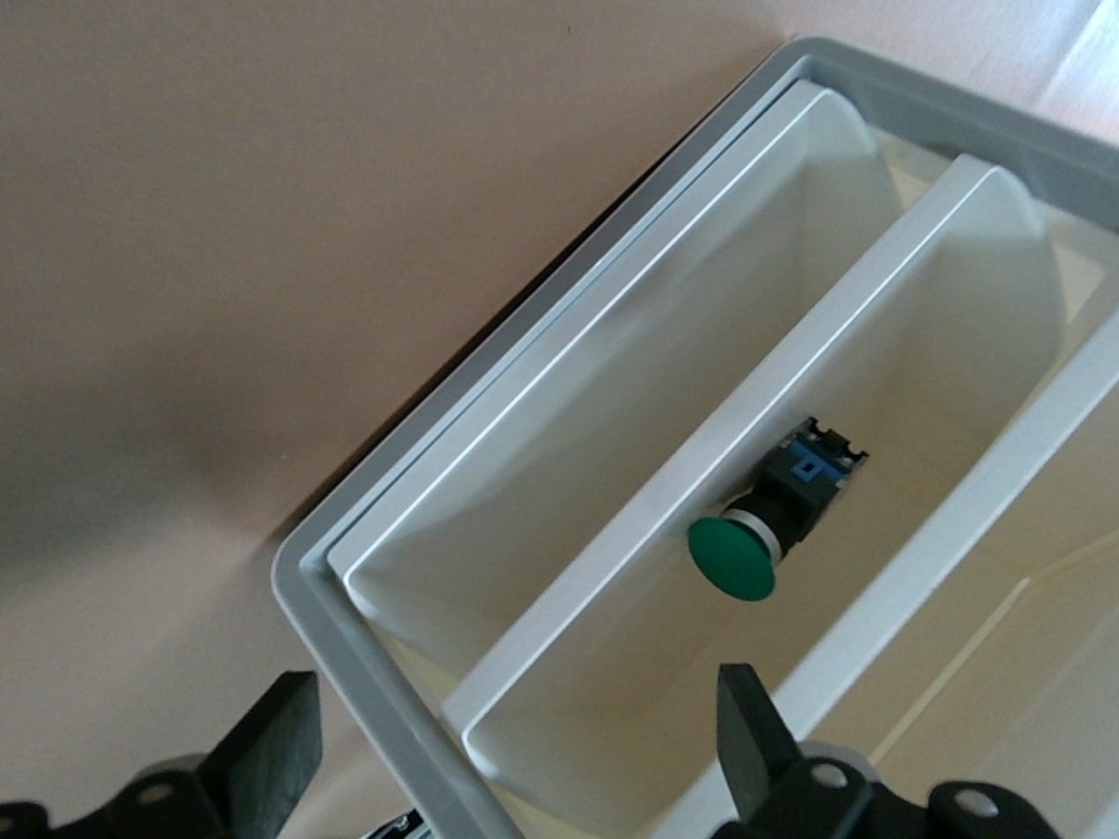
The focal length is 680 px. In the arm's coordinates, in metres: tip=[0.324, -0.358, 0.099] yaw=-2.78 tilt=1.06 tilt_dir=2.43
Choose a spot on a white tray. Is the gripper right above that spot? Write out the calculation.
White tray: pixel (822, 315)
Where the gripper would land: (301, 410)
Gap right in the picture ≈ 0.145 m
Gap up in the picture ≈ 0.010 m
Picture right, in the arm's axes = (cos(yaw), sin(yaw)) = (cos(-2.78), sin(-2.78)) = (-0.935, -0.354)
Picture up, in the arm's axes = (-sin(yaw), cos(yaw)) = (0.354, -0.935)
Move = gap right * picture right + gap up * picture up = 0.145 * (-0.935, -0.354) + 0.010 * (0.354, -0.935) = (-0.132, -0.061) m
Target = tip + move = (0.324, -0.358) + (-0.132, -0.061) = (0.192, -0.419) m
Length of the move = sqrt((-0.132)^2 + (-0.061)^2) = 0.145 m
Lined up (within 0.02 m)? 0.145 >= 0.02, so no
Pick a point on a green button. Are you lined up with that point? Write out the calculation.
Green button: pixel (735, 551)
Where the gripper would land: (301, 410)
Gap right in the picture ≈ 0.094 m
Gap up in the picture ≈ -0.057 m
Picture right, in the arm's axes = (cos(yaw), sin(yaw)) = (cos(-2.78), sin(-2.78)) = (-0.935, -0.354)
Picture up, in the arm's axes = (-sin(yaw), cos(yaw)) = (0.354, -0.935)
Move = gap right * picture right + gap up * picture up = 0.094 * (-0.935, -0.354) + (-0.057) * (0.354, -0.935) = (-0.108, 0.020) m
Target = tip + move = (0.324, -0.358) + (-0.108, 0.020) = (0.216, -0.338) m
Length of the move = sqrt((-0.108)^2 + 0.020^2) = 0.110 m
Lined up (within 0.02 m)? 0.110 >= 0.02, so no
